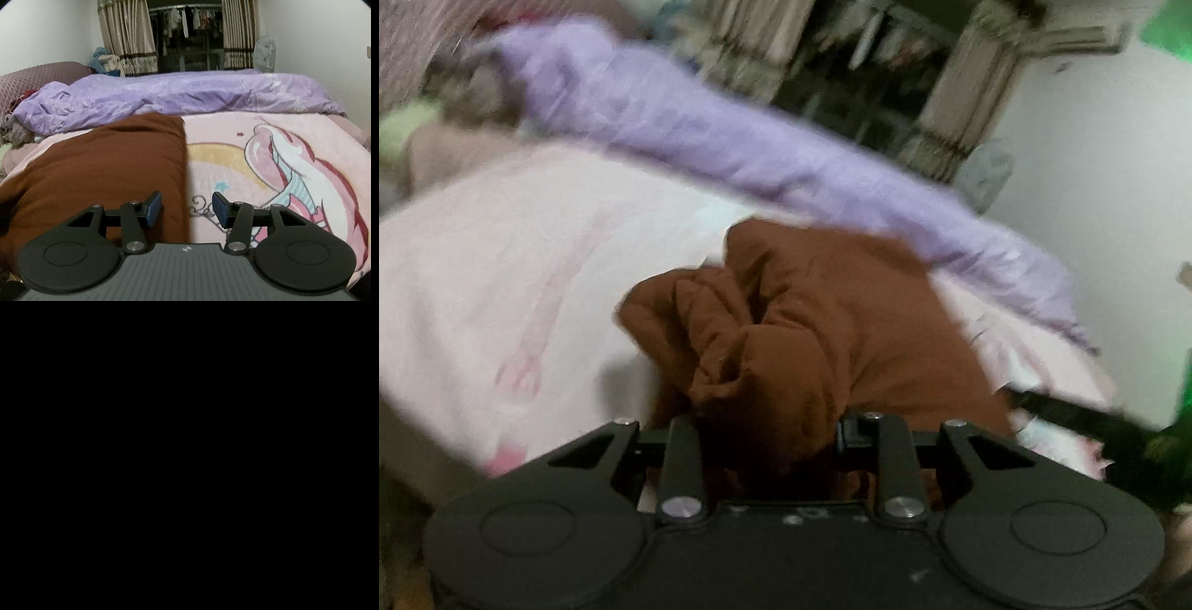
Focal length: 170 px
Find the distance between the pink blanket at (232, 166) and the point at (126, 47).
[A] 2498 mm
[B] 25900 mm
[C] 5447 mm
[D] 11877 mm
A
If you stretched a string from the lilac quilt at (176, 97) straight to the point at (220, 29), how long would it be?
[A] 677 mm
[B] 2883 mm
[C] 1098 mm
[D] 1779 mm
B
Looking at this photo, what's the depth of the point at (220, 29)?
[A] 2553 mm
[B] 1498 mm
[C] 4351 mm
A
What's the extra depth of the lilac quilt at (176, 97) beyond the pink blanket at (232, 166)?
[A] 679 mm
[B] 318 mm
[C] 1448 mm
[D] 149 mm
B
Depth reading at the point at (242, 24)?
[A] 1966 mm
[B] 999 mm
A
Tell me how far into the scene the point at (126, 47) sits, measured from the camera.
[A] 3362 mm
[B] 2038 mm
[C] 9150 mm
[D] 5547 mm
B
